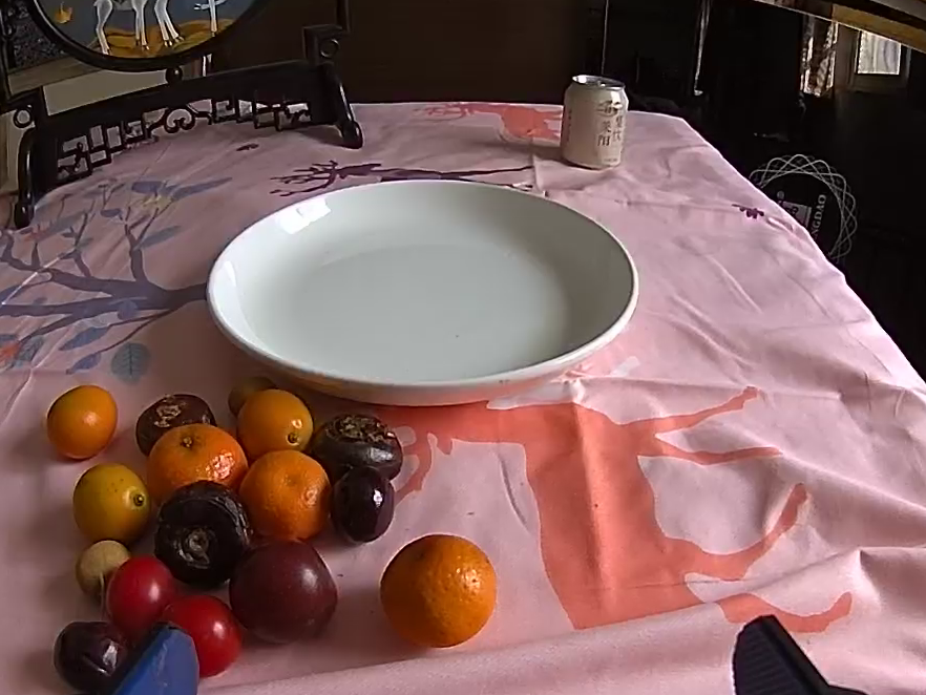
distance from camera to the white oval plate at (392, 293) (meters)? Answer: Roughly 0.390 m.
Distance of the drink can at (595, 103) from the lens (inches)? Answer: It's about 21.8 in away.
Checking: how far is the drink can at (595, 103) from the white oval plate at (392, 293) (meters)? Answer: About 0.333 m apart.
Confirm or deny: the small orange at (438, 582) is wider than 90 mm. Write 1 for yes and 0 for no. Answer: 0
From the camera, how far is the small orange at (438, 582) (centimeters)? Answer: Depth: 21.0 cm.
